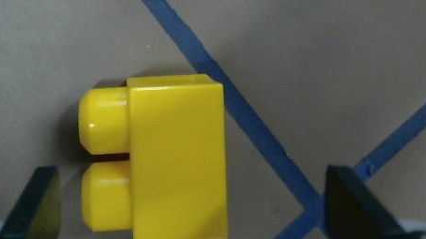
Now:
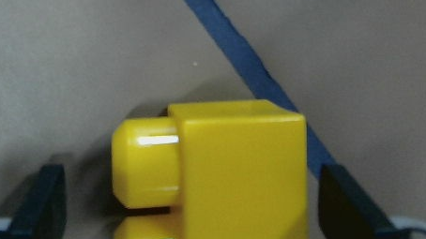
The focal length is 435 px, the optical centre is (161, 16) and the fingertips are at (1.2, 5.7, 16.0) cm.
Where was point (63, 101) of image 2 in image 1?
[44, 76]
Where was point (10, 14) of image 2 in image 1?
[2, 9]
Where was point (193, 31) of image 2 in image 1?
[147, 21]
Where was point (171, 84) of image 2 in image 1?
[129, 62]
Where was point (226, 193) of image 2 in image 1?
[163, 143]
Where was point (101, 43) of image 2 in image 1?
[74, 31]
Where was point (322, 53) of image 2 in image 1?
[250, 37]
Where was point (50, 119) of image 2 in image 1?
[34, 89]
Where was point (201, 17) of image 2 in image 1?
[153, 10]
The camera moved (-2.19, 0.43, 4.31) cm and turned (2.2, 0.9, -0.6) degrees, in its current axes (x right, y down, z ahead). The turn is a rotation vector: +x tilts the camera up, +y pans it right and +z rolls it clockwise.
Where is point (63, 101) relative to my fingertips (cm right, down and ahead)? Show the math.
Same point in image 1: (44, 76)
Lens distortion: small
With the camera's turn undone = (44, 76) rotated by (-2.2, -0.9, 0.6) degrees = (35, 92)
Parallax in x = 35 - 63 = -28 px
Pixels from centre = 35 - 161 = -126 px
Depth = (focal length · move right - pixels from centre · move ahead) / parallax = (435 · (-2.19) - (-126) · 4.31) / (-28) = (-952.65 - (-543.06)) / (-28) = -409.59 / (-28) = 14.6 cm
Right of the camera = (x - centre x) · depth / focal length = (63 - 161) · 14.6 / 435 = -3.3 cm
Down from the camera = (y - centre y) · depth / focal length = (101 - 16) · 14.6 / 435 = 2.9 cm
From the fingertips = (right, down, depth) - fingertips = (-3.3, 2.9, 14.6) - (1.2, 5.7, 16.0) = (-4.5, -2.8, -1.4) cm
Would closing now pinch that exact spot? no
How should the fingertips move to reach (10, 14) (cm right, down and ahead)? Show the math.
Same point in image 1: (2, 9)
Lens distortion: small
With the camera's turn undone = (2, 9) rotated by (-2.2, -0.9, 0.6) degrees = (-6, 24)
Parallax in x = -6 - 10 = -16 px
Pixels from centre = -6 - 161 = -167 px
Depth = (focal length · move right - pixels from centre · move ahead) / parallax = (435 · (-2.19) - (-167) · 4.31) / (-16) = (-952.65 - (-719.77)) / (-16) = -232.88 / (-16) = 14.6 cm
Right of the camera = (x - centre x) · depth / focal length = (10 - 161) · 14.6 / 435 = -5.1 cm
Down from the camera = (y - centre y) · depth / focal length = (14 - 16) · 14.6 / 435 = -0.1 cm
From the fingertips = (right, down, depth) - fingertips = (-5.1, -0.1, 14.6) - (1.2, 5.7, 16.0) = (-6.3, -5.8, -1.4) cm
Would closing now pinch that exact spot? no
